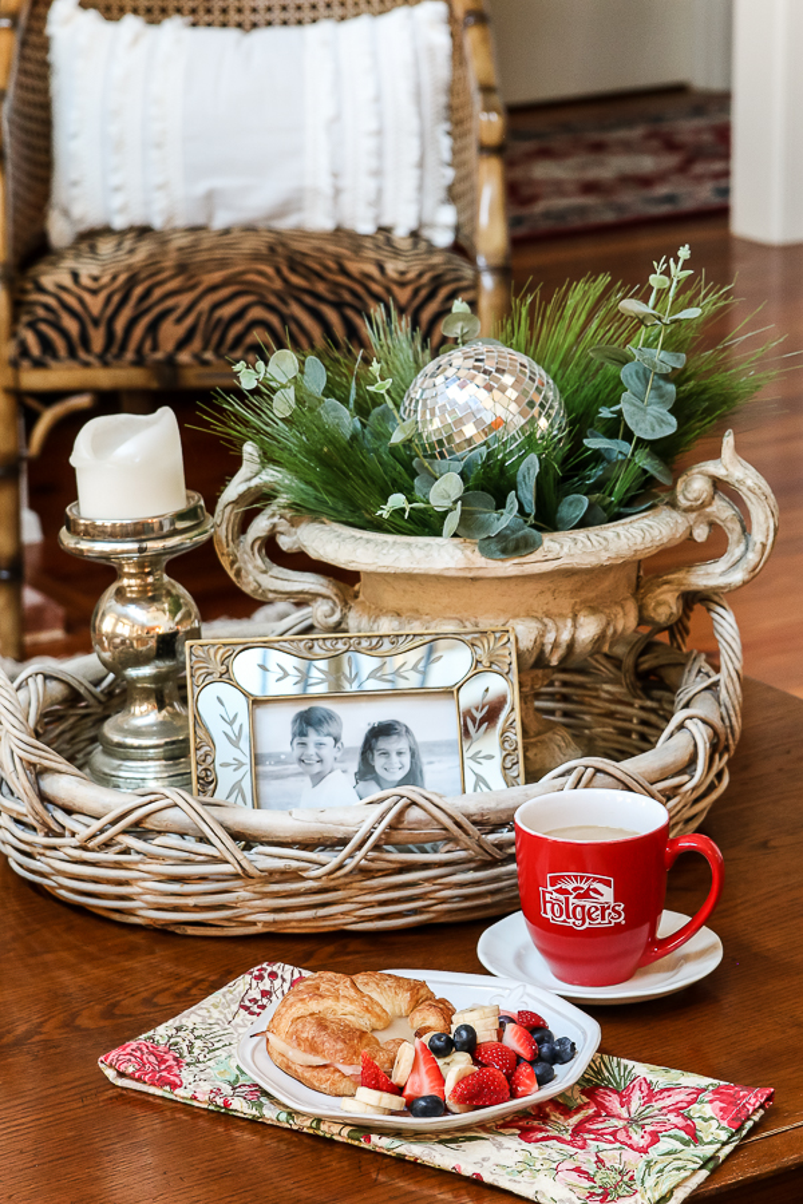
- Longest visible extent of the zebra print cushion at (224, 293)? No need to be exact. Say it as you would aloud.
- Two feet.
- Let me know the depth of the white ceramic plate at (459, 999). No need to be exact. Say it as you would aloud.
- Four feet.
- Which is physically bigger? the carved stone pedestal bowl at (505, 593) or the silver candle holder at (142, 640)
- The carved stone pedestal bowl.
- How far would I have to move to get from the white saucer at (645, 981) to the carved stone pedestal bowl at (505, 593) in a straight line? No need to be exact. Say it as you would aloud.
- One foot.
